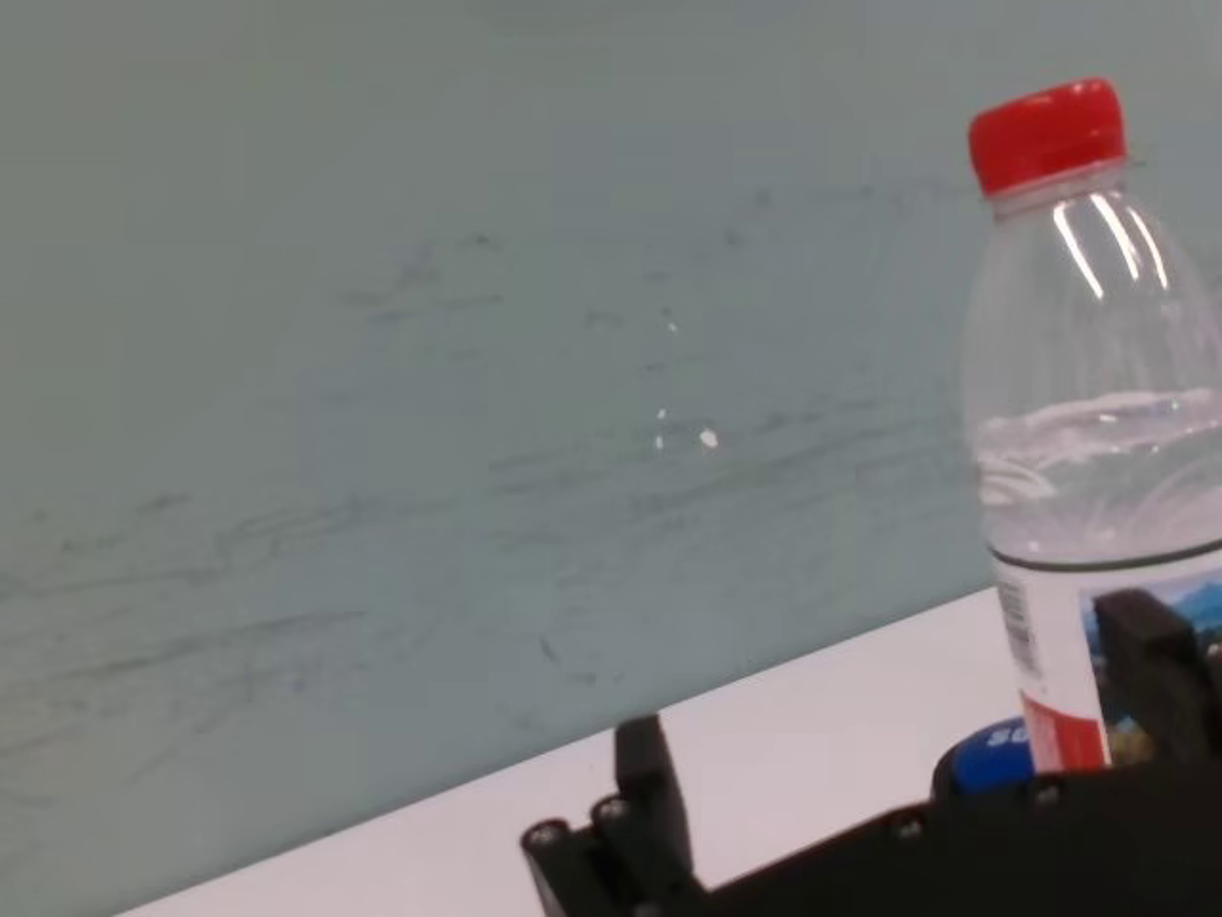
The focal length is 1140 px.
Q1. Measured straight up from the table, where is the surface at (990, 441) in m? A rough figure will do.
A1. 0.16

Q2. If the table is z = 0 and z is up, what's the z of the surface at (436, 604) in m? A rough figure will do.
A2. 0.08

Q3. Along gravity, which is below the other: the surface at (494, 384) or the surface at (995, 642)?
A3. surface at (995, 642)

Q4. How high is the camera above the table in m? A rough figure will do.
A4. 0.22

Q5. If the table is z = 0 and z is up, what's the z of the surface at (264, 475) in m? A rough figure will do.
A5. 0.16

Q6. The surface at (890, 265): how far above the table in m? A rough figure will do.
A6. 0.18

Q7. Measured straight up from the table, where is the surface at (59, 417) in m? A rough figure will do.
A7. 0.20

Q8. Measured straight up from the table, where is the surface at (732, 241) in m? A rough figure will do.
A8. 0.21

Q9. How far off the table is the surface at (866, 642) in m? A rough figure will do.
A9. 0.00

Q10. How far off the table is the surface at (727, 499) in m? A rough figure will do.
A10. 0.09

